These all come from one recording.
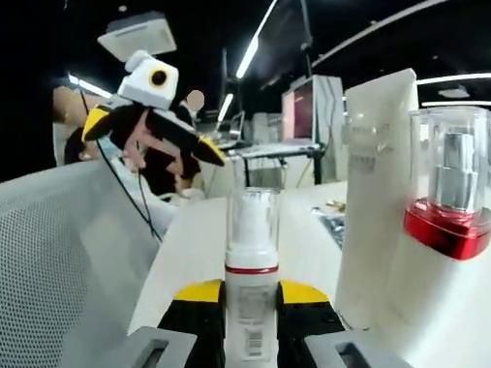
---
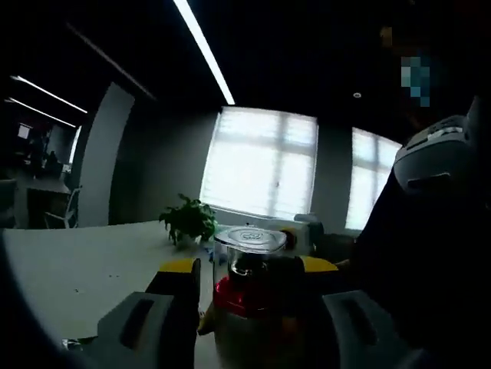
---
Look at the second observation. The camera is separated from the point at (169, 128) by 115.9 inches.
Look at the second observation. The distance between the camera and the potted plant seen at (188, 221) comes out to 40.6 inches.
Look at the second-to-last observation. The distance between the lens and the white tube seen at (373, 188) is 3.6 inches.
